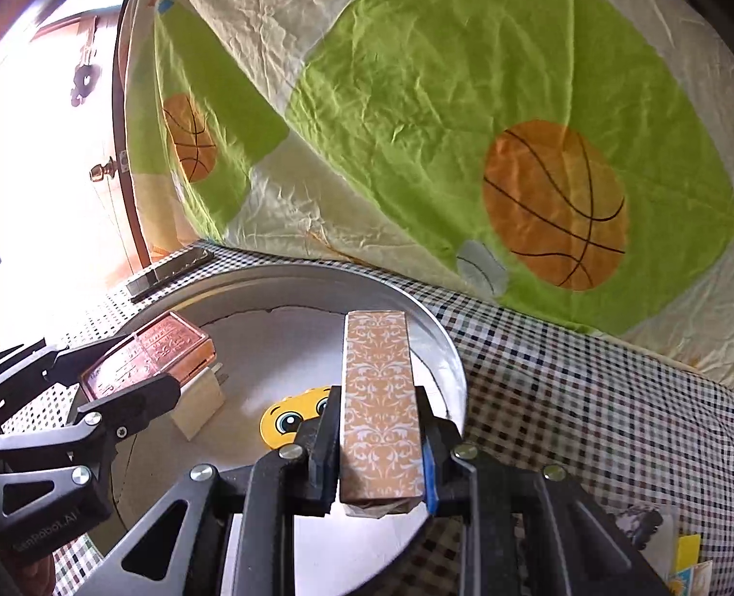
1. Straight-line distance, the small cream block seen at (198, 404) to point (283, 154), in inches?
12.3in.
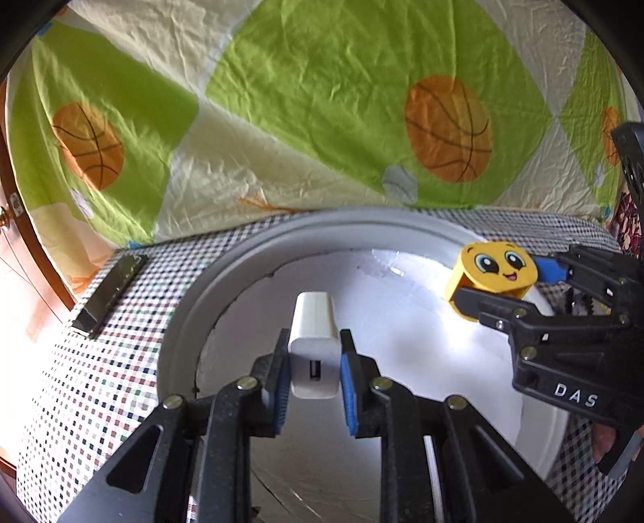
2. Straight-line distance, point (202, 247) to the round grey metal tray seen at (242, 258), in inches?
5.8in.
